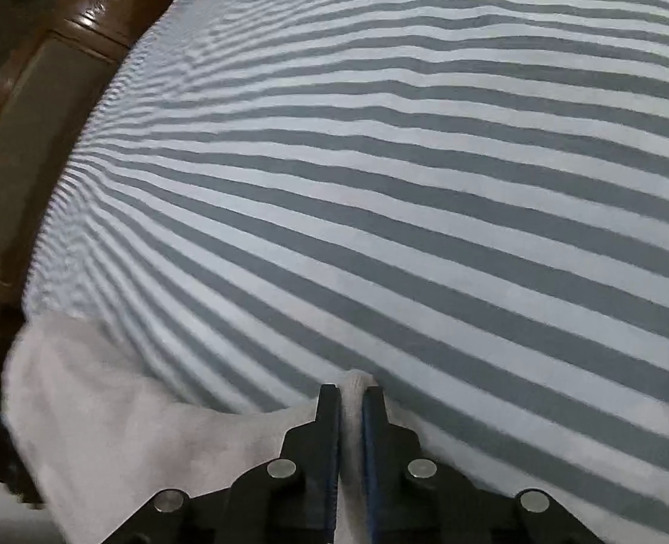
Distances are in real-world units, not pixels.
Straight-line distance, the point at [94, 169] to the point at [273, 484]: sixty-two centimetres.
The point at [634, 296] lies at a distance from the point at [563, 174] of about five centimetres.
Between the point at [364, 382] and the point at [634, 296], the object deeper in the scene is the point at [364, 382].
